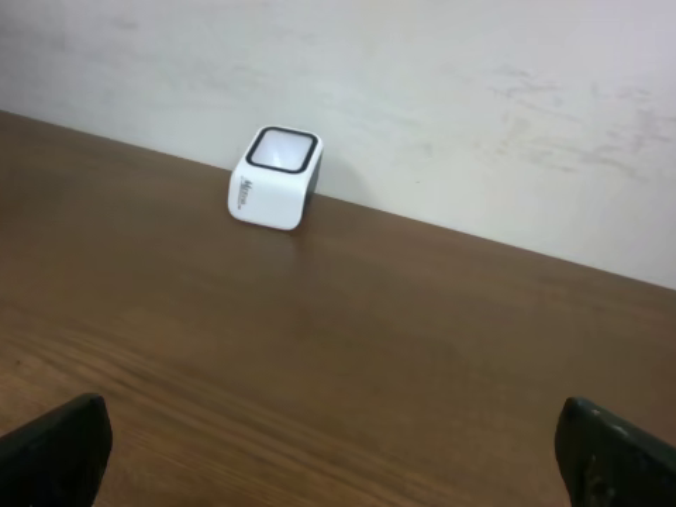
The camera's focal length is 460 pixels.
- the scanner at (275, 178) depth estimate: 0.523 m
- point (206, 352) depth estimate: 0.350 m
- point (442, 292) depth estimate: 0.485 m
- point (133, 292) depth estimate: 0.400 m
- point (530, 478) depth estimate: 0.299 m
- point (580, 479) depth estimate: 0.087 m
